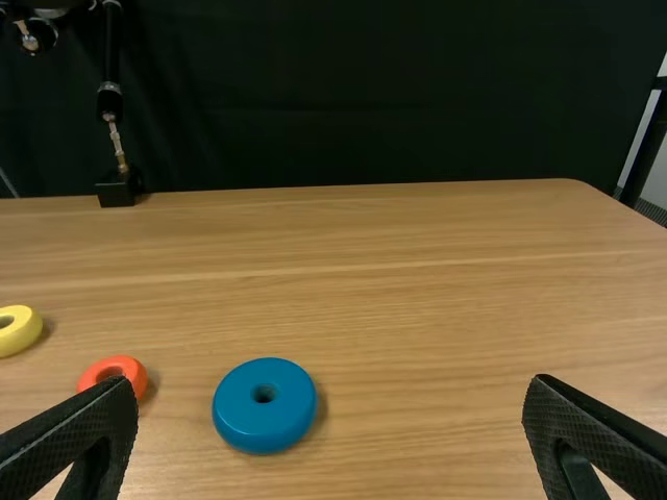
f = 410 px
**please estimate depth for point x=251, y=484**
9.0 in

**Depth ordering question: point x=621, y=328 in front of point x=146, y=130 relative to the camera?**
yes

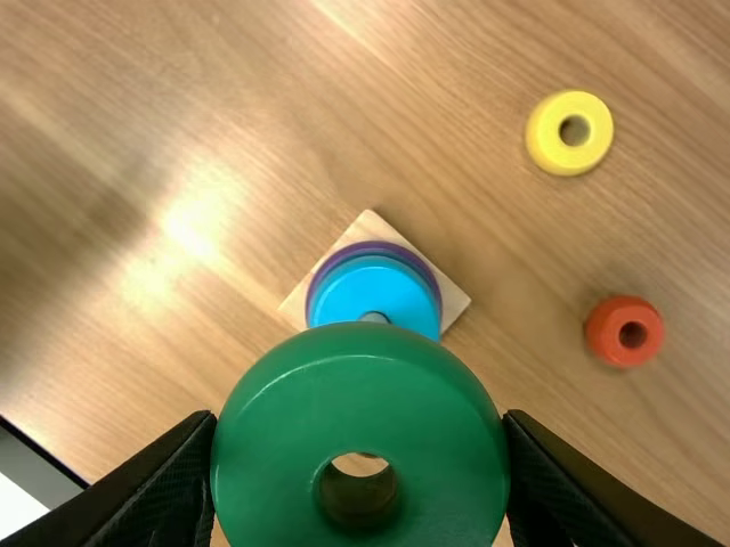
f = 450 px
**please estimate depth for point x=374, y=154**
10.8 in

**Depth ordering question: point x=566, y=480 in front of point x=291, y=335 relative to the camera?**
yes

